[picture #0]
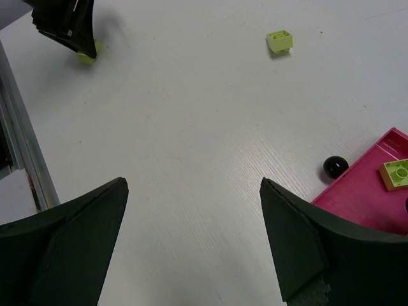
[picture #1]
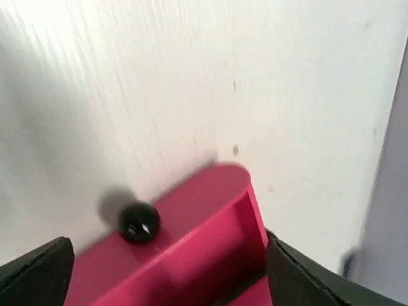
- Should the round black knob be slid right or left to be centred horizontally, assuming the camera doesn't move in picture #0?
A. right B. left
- B
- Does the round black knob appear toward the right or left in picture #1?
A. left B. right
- A
